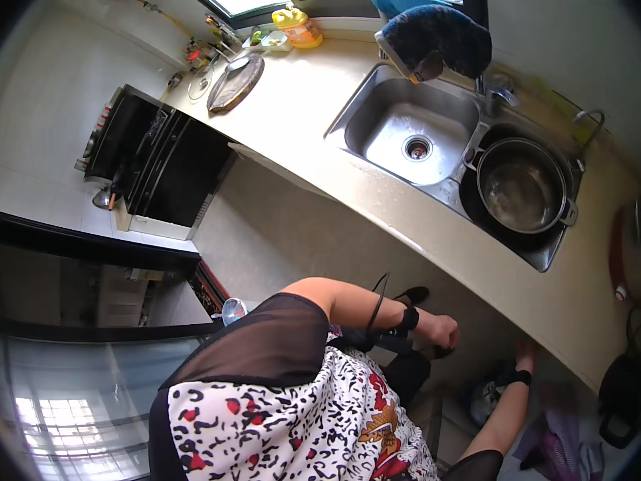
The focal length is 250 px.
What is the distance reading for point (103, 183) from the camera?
68.71 inches

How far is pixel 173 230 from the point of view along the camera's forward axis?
2034mm

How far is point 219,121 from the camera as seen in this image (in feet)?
3.421

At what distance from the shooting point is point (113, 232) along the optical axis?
1.471 m

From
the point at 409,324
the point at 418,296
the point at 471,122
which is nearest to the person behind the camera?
the point at 409,324

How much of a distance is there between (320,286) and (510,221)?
55.4 centimetres

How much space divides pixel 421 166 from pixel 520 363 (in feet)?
2.236

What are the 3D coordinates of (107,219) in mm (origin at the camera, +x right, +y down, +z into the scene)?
(-1830, -172, 1522)

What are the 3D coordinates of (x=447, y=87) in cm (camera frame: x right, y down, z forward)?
(38.2, -46.3, 57.0)

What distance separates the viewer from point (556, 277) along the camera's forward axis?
37.0 centimetres

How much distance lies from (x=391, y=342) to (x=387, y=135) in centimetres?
71.4

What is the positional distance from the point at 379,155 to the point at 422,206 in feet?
1.158

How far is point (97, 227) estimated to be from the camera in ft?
4.758

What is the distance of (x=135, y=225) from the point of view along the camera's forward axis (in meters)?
1.632

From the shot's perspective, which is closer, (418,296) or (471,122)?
(471,122)

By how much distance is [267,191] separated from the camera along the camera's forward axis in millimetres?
1742

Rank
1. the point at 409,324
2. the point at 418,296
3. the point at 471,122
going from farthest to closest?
the point at 418,296
the point at 471,122
the point at 409,324

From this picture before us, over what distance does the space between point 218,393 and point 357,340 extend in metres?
0.435

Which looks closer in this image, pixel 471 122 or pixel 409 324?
pixel 409 324

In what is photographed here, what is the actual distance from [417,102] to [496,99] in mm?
329

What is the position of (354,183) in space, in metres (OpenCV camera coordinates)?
(0.089, -0.150, 0.637)

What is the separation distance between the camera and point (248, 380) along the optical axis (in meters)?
0.116
